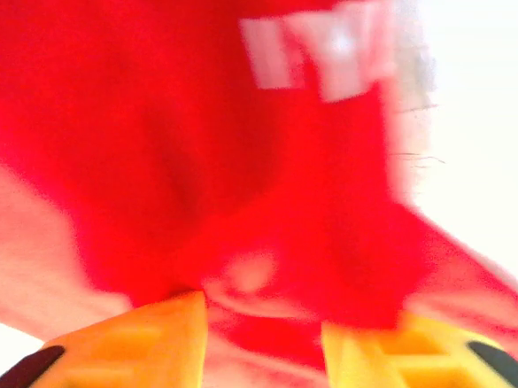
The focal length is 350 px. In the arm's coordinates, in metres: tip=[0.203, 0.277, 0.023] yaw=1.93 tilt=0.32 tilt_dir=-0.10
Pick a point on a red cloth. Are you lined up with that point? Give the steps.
Red cloth: pixel (199, 177)
Spot straight below the gripper: (266, 283)
Offset right in the picture ≈ -0.016 m
Offset up in the picture ≈ 0.033 m
Picture right, in the arm's axes = (cos(yaw), sin(yaw)) = (cos(1.93), sin(1.93)) = (-0.352, 0.936)
Picture up, in the arm's axes = (-sin(yaw), cos(yaw)) = (-0.936, -0.352)
Move = offset right × picture right + offset up × picture up = -0.016 × (-0.352, 0.936) + 0.033 × (-0.936, -0.352) = (-0.025, -0.027) m
Target = tip + move = (0.203, 0.277) + (-0.025, -0.027) = (0.178, 0.250) m
Distance to move = √((-0.025)² + (-0.027)²) = 0.037 m
Lined up (within 0.02 m)? 0.037 ≥ 0.02, so no
